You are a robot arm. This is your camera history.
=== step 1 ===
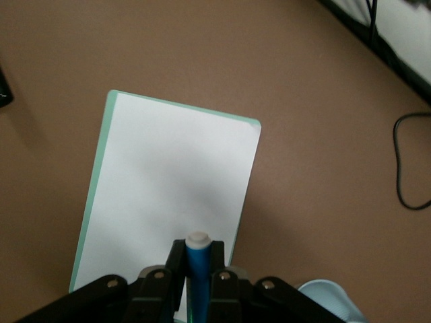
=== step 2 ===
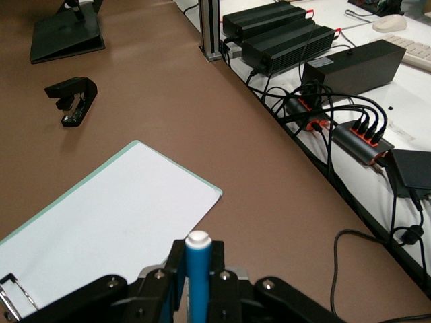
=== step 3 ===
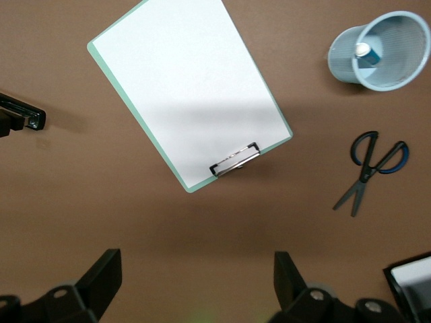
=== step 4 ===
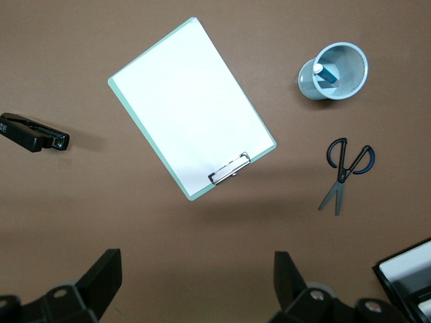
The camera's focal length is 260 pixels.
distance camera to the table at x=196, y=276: 59.1 cm
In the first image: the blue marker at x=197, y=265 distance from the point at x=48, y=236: 34.2 cm
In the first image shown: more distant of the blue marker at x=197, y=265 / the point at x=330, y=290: the point at x=330, y=290
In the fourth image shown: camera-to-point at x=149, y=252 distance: 58.9 cm
